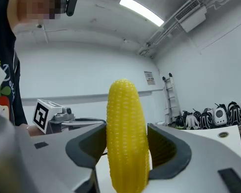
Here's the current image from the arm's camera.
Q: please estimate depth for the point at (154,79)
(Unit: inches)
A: 104
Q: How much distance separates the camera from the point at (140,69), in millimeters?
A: 2461
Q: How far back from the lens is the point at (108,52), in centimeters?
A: 207
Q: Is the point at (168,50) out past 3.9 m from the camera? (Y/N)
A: N
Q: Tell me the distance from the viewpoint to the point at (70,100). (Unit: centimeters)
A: 153
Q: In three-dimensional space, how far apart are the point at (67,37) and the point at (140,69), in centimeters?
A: 250
